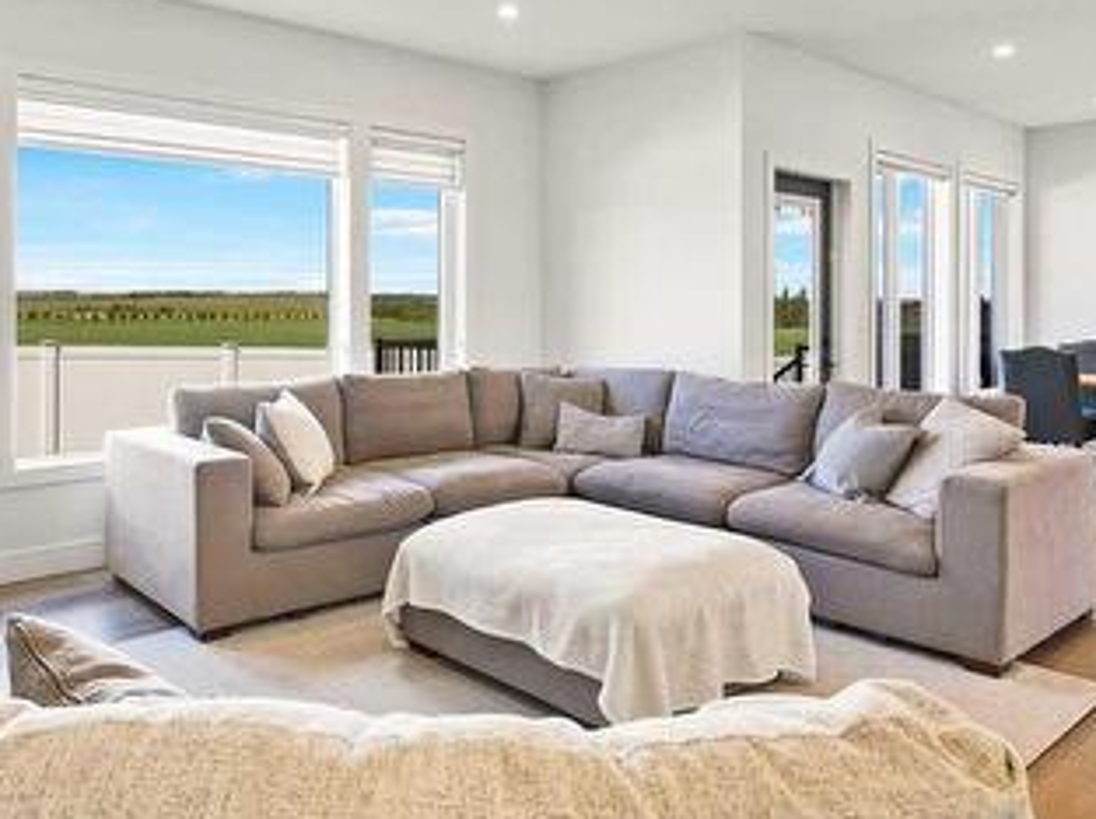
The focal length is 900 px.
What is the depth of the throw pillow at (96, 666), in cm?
102.7
